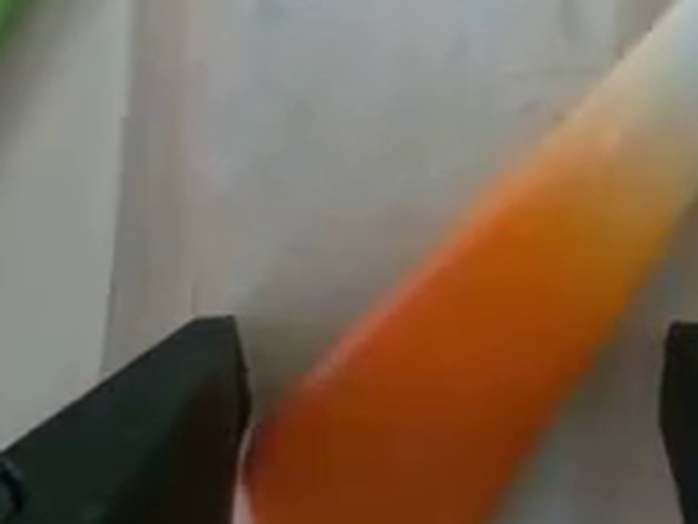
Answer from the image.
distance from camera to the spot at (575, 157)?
Approximately 0.105 meters
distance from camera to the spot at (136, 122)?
Approximately 0.109 meters
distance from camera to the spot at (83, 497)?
Approximately 0.072 meters
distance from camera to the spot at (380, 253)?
Approximately 0.110 meters
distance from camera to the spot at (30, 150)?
Approximately 0.110 meters
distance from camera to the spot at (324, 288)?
Approximately 0.110 meters
